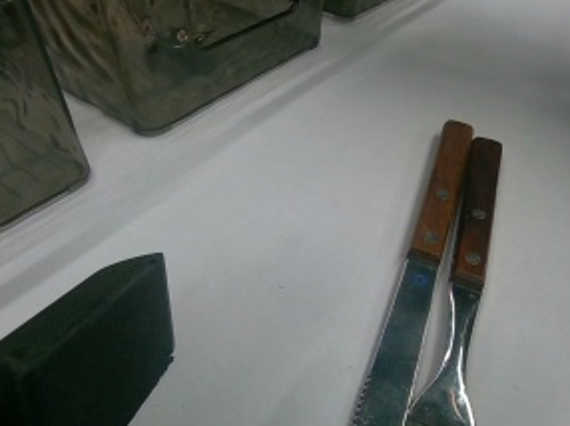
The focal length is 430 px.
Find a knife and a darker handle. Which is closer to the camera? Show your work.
Knife: at (389, 383), depth ≈ 13.9 cm
Darker handle: at (439, 208), depth ≈ 18.7 cm
Compare the depths: 13.9 < 18.7
Closer: knife
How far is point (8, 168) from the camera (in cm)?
15.3
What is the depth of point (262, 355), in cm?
14.4
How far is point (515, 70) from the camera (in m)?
0.31
